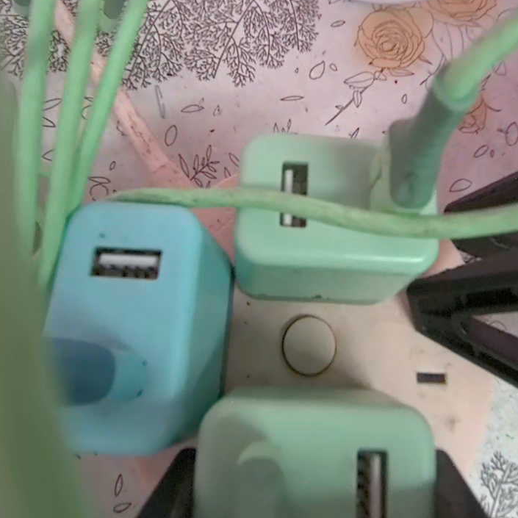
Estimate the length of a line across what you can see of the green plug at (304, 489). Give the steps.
True span ~ 3.9 cm
Endpoints: (194, 490), (434, 488)
Span in pixels = sqrt((434 - 194)**2 + (490 - 488)**2) = 240 px
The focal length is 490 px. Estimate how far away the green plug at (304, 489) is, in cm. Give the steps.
Distance = focal length * true span / span in pixels = 490 * 3.9 / 240 = 8.0 cm
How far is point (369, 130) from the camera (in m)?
0.184
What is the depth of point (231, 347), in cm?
13.9
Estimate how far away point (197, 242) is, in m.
0.106
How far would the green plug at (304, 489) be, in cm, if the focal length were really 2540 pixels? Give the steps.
Distance = focal length * true span / span in pixels = 2540 * 3.9 / 240 = 41.3 cm
